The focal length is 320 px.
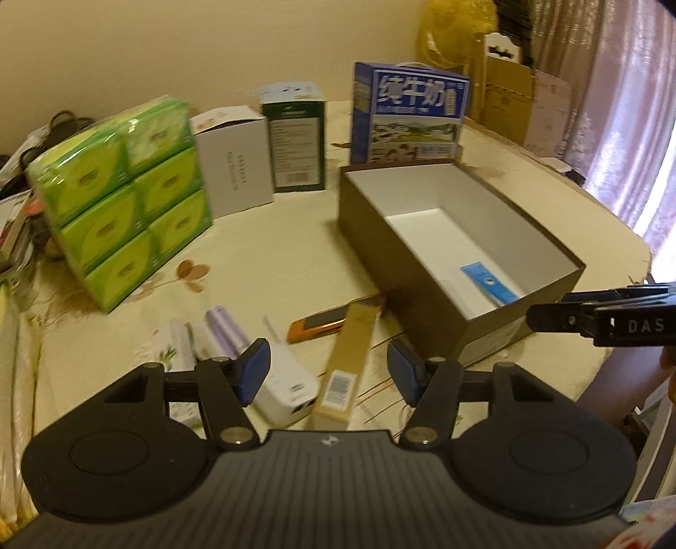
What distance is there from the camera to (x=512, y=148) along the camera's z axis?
1.020 meters

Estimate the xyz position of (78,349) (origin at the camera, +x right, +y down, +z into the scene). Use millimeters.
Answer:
(-374, 121, 349)

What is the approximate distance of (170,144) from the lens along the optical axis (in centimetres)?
41.8

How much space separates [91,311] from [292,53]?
1.168m

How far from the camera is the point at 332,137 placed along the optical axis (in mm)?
918

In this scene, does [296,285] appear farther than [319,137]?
No

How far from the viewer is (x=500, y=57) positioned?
1056 mm

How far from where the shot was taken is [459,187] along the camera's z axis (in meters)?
0.563

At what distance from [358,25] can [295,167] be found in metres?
0.975

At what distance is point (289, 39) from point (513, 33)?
4.392 feet

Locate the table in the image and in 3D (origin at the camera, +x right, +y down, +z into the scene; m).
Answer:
[275, 254], at (-0.089, -0.024, 0.515)

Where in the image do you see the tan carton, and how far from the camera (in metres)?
(349, 361), 0.301 metres

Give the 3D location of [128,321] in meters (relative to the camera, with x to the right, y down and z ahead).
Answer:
(-0.299, 0.078, 0.397)

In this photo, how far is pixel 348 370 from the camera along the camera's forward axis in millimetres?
293

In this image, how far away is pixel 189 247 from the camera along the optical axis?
52.4 centimetres

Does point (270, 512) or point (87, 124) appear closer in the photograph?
point (270, 512)

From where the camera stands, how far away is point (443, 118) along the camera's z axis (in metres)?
0.563

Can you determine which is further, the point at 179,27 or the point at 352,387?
the point at 179,27

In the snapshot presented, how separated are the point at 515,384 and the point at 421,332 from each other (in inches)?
11.17
